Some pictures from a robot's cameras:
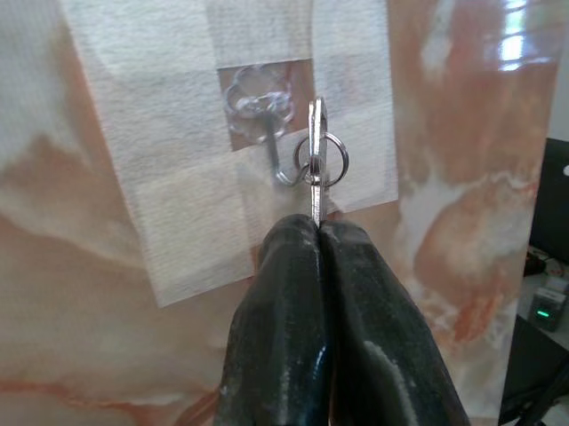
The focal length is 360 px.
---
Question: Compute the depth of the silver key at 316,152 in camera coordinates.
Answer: 11.2 cm

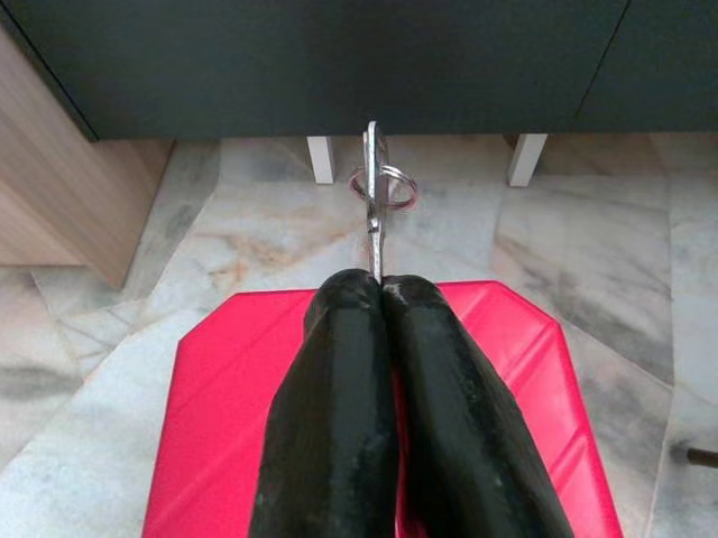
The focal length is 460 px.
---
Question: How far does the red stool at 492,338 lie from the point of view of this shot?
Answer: 29.0 cm

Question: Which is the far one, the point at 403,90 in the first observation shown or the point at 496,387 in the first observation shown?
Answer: the point at 496,387 in the first observation shown

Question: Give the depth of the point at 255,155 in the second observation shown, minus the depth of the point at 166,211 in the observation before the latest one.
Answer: 90.1 cm

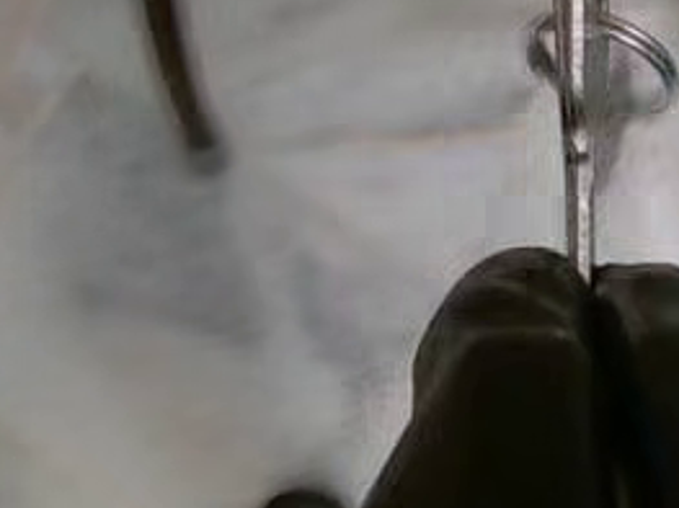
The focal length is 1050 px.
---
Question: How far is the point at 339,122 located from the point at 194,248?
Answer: 11.6 cm

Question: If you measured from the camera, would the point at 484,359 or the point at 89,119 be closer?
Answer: the point at 484,359

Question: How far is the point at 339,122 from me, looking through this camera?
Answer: 65.4 cm

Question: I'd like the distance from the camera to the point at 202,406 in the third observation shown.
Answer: 64.6 cm

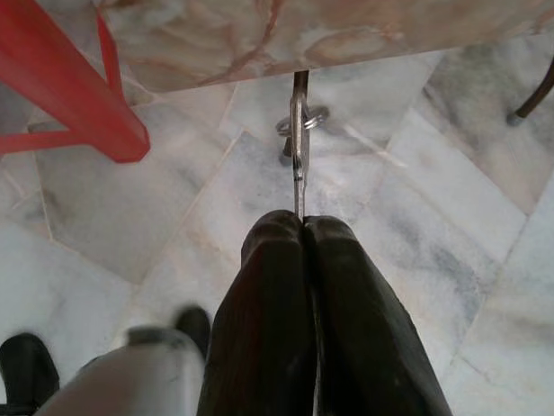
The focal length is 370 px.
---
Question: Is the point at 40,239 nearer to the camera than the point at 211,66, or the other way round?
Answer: the point at 211,66

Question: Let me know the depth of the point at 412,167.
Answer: 69.5 cm

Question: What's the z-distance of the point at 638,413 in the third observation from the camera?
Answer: 6.8 cm

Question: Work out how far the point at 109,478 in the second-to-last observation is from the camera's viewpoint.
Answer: 64.7 cm

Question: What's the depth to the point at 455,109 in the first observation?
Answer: 15.0 cm

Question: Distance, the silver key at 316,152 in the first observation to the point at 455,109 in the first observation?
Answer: 7.7 cm

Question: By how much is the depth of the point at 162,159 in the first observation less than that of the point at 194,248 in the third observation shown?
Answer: 55.4 cm

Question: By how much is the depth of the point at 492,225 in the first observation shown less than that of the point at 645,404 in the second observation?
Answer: 50.4 cm

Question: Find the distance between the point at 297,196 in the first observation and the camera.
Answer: 12.3 cm

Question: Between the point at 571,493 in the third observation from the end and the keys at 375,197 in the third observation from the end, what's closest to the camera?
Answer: the keys at 375,197 in the third observation from the end

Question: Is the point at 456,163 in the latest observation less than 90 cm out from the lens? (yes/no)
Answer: yes

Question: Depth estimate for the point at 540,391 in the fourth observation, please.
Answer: 67.1 cm

